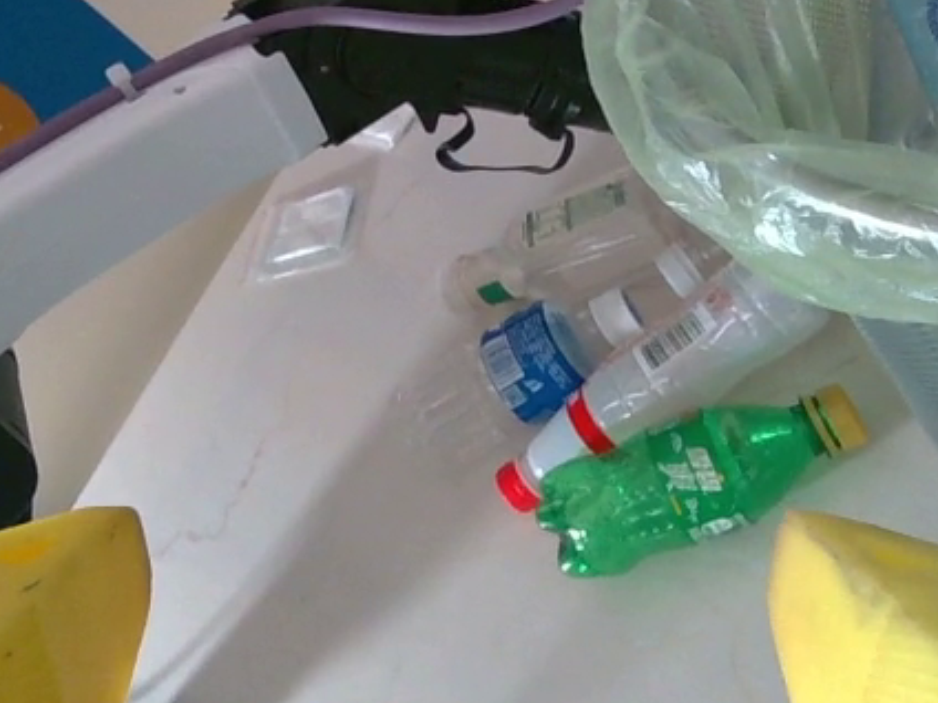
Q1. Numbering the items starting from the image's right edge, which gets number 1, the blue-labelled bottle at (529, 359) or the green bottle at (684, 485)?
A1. the green bottle

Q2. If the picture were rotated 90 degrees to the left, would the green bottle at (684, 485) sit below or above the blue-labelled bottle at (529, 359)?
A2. above

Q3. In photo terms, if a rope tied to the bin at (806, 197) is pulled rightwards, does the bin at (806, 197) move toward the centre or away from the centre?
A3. away from the centre

